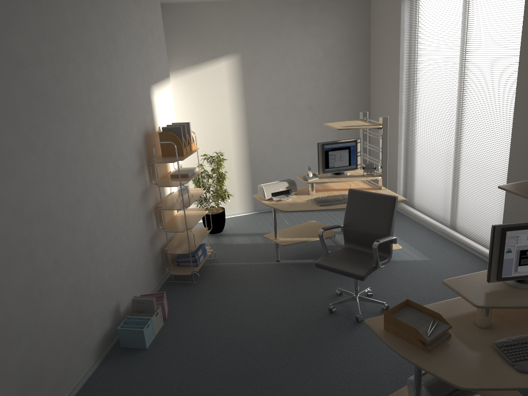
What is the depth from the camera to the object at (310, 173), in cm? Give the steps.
Edge pixels: (307, 166), (318, 179)
True span across the view ≈ 19.2 cm
Span in pixels = √((318 − 307)² + (179 − 166)²) = 17 px
Focal length ≈ 460 px
Distance from the camera = focal length × true span ÷ span in pixels = 460 × 19.2 ÷ 17 = 519.5 cm
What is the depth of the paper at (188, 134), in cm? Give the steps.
Edge pixels: (176, 122), (193, 143)
True span across the view ≈ 29.1 cm
Span in pixels = √((193 − 176)² + (143 − 122)²) = 27 px
Distance from the camera = focal length × true span ÷ span in pixels = 460 × 29.1 ÷ 27 = 495.8 cm
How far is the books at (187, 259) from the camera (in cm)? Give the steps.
Edge pixels: (175, 262), (207, 252)
True span across the view ≈ 38.0 cm
Span in pixels = √((207 − 175)² + (262 − 252)²) = 34 px
Distance from the camera = focal length × true span ÷ span in pixels = 460 × 38.0 ÷ 34 = 514.1 cm
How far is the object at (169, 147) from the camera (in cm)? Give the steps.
Edge pixels: (160, 149), (186, 149)
True span across the view ≈ 26.4 cm
Span in pixels = 186 − 160 = 26 px
Distance from the camera = focal length × true span ÷ span in pixels = 460 × 26.4 ÷ 26 = 467.1 cm
